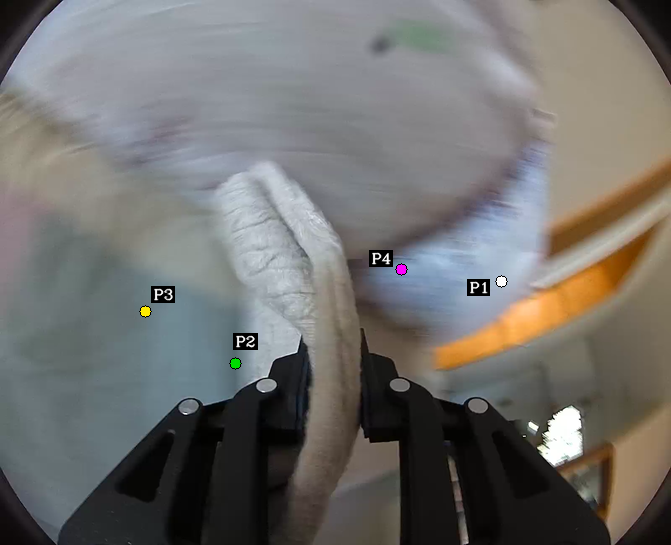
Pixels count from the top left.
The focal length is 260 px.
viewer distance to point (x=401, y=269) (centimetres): 35.5
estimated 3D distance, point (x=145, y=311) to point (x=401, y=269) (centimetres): 31.2
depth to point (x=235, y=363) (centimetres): 18.1
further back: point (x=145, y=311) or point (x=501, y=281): point (x=501, y=281)
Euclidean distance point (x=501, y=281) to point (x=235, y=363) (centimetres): 44.3
